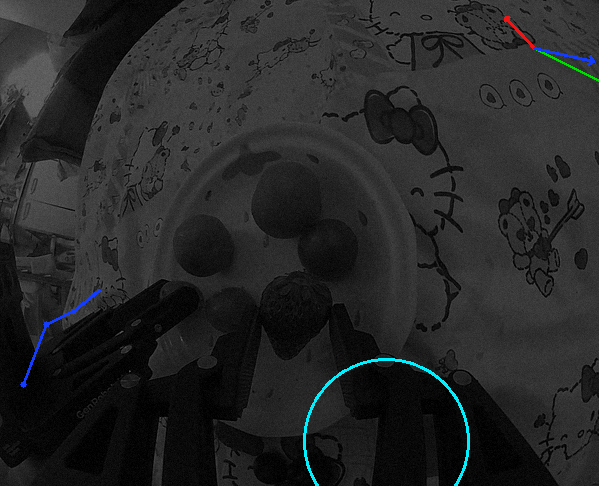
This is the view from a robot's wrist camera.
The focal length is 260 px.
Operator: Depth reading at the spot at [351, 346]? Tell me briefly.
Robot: About 84 mm.
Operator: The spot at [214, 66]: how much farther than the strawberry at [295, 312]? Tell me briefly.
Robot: Just about 138 mm.
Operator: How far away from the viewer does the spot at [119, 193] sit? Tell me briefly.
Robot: 274 mm from the camera.
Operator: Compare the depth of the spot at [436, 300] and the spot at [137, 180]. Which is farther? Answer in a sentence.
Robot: The spot at [137, 180] is deeper.
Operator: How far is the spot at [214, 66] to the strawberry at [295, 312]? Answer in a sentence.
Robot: That's roughly 289 mm.
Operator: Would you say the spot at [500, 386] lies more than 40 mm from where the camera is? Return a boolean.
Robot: True
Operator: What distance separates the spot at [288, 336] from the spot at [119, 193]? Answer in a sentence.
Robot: It comes to 296 mm.
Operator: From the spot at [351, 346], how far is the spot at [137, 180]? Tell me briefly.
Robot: About 281 mm apart.
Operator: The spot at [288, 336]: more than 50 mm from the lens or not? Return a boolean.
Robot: True
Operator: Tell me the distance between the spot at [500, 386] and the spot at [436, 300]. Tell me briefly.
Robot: 56 mm or so.
